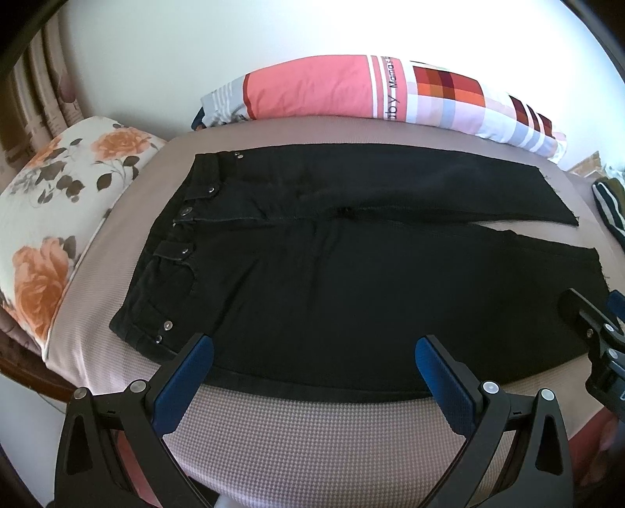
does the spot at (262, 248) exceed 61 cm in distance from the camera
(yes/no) No
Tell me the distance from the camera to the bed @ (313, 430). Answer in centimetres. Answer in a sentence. From the lens, the bed @ (313, 430) is about 16 cm away.
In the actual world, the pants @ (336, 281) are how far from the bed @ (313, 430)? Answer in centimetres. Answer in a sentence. The direct distance between the pants @ (336, 281) and the bed @ (313, 430) works out to 14 cm.
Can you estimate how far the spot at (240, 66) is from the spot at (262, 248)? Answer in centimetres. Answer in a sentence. Going straight from the spot at (262, 248) to the spot at (240, 66) covers 54 cm.
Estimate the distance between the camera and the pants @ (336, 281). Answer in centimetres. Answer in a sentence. The pants @ (336, 281) appear at a camera distance of 23 cm.
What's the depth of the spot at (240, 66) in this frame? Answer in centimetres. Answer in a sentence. From the viewpoint of this photo, the spot at (240, 66) is 44 cm away.
